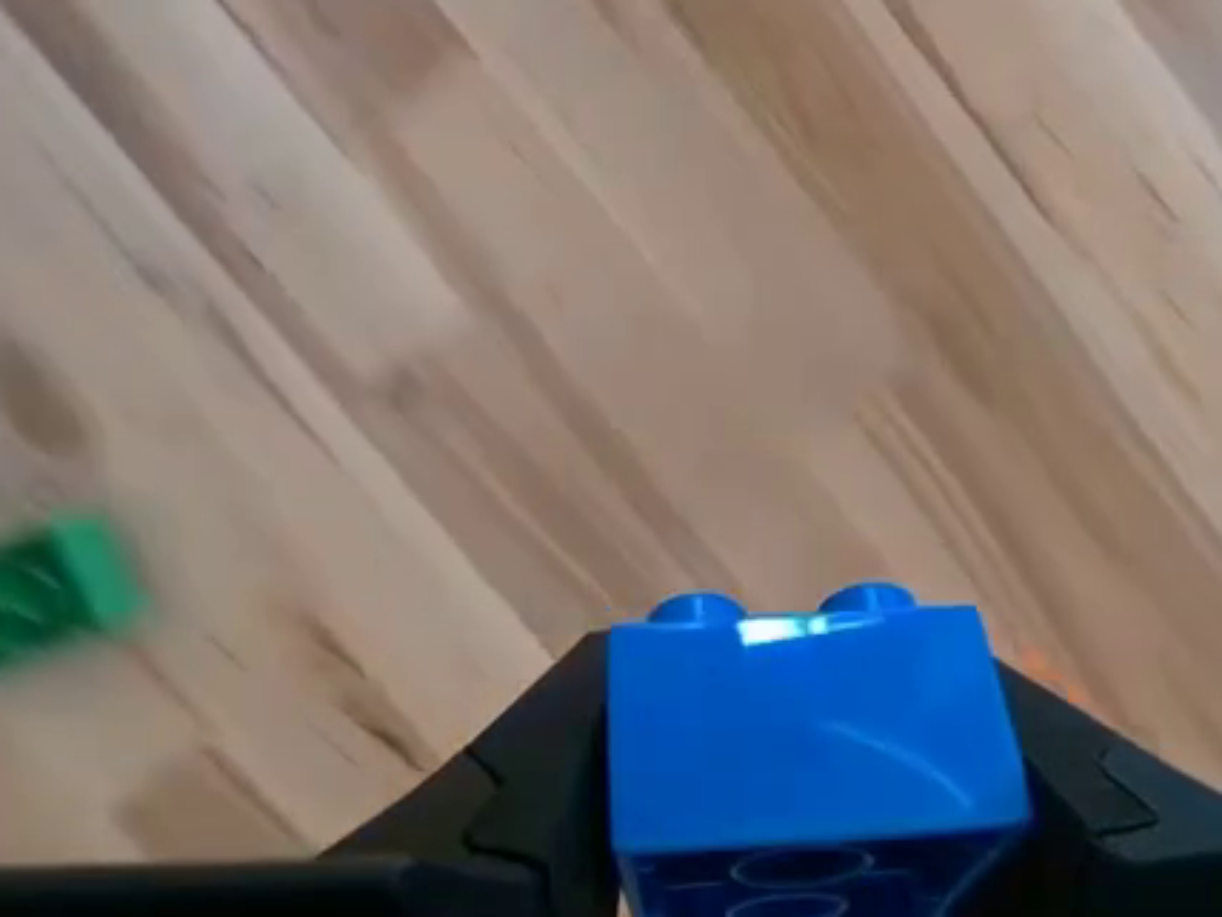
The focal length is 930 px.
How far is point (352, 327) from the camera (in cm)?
24.8
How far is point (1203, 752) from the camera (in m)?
0.259
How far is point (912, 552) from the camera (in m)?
0.253
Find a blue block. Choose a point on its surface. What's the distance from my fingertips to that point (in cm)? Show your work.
Where the fingertips would meet: pixel (764, 668), depth ≈ 10.9 cm
Blue block: pixel (815, 764), depth ≈ 7.1 cm
Ahead = object depth - fingertip depth = 7.1 - 10.9 = -3.8 cm
Right of the fingertips ≈ 0.0 cm
Down from the fingertips ≈ 0.1 cm
Total distance = √(ahead² + right² + down²) = √((-3.8)² + 0.0² + 0.1²) = 3.8 cm
